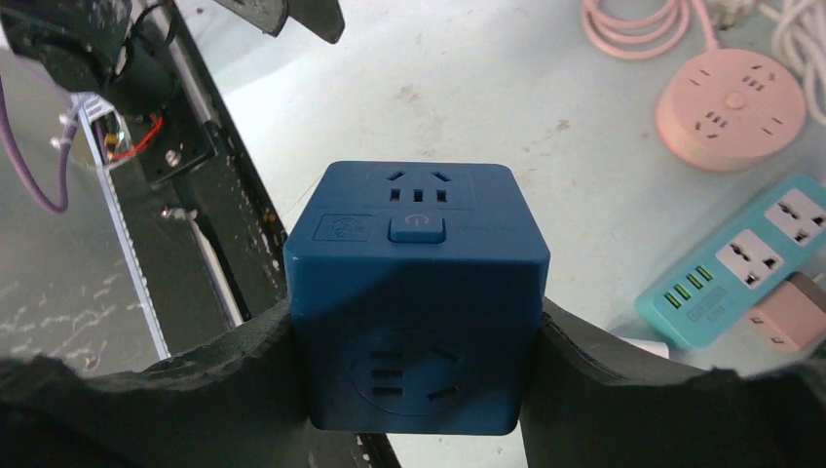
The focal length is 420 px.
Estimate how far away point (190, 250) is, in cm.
38.8
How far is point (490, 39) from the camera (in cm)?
41.5
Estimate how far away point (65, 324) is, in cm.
38.5
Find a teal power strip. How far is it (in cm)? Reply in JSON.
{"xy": [718, 282], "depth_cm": 30.1}
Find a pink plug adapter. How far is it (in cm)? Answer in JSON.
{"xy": [732, 102], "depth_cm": 33.7}
